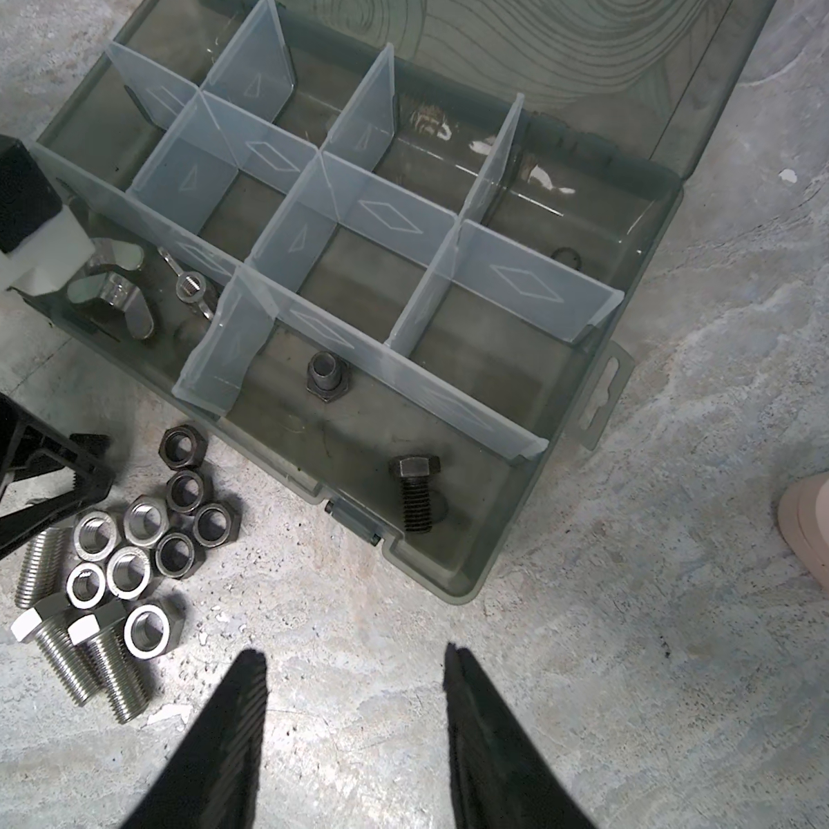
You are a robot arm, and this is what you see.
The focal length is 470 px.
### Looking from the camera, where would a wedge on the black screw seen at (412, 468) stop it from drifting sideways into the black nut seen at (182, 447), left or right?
left

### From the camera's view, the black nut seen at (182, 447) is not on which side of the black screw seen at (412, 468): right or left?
right

